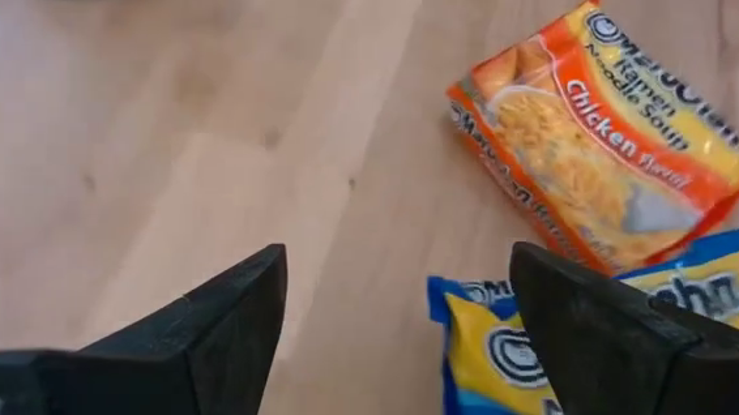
how much do we shift the wrist sideways to center the fingers on the blue-and-yellow packet at (508, 360)
Answer in a sentence.
I'd say 37 mm right.
What vertical jog, in the end effector's frame, puts the fingertips in line with the blue-and-yellow packet at (508, 360)? Tell me briefly.
Just 41 mm down.
Is the blue-and-yellow packet at (508, 360) beyond where the jaws end up after a 30 mm advance along their pointing direction? Write 1 for yes and 0 for no.
0
